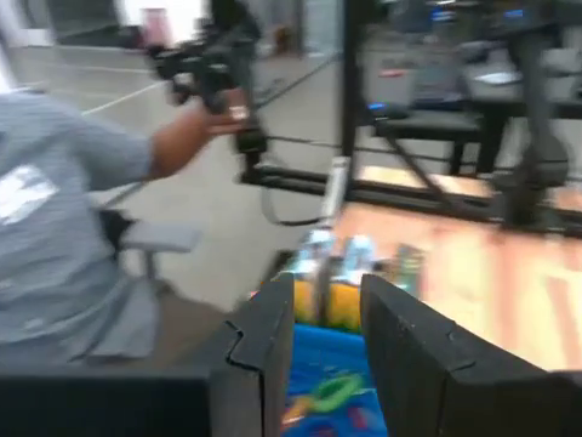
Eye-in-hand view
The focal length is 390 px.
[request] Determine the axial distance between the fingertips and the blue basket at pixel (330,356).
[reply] Approx. 20.5 cm
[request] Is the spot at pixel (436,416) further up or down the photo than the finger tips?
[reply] Down
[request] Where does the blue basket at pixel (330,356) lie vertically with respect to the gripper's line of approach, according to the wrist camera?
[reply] Down: 19.3 cm
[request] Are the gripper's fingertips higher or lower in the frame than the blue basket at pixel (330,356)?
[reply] Higher
